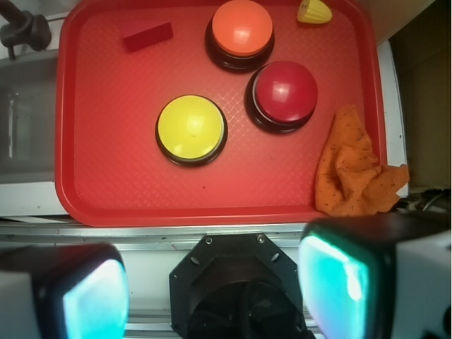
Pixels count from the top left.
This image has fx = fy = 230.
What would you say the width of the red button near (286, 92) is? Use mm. 72 mm
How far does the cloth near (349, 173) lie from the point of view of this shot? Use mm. 263 mm
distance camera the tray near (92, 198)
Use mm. 283 mm
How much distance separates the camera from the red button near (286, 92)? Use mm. 254 mm
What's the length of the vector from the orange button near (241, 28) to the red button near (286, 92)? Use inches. 3.5 in
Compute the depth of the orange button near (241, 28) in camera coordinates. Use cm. 25.6 cm
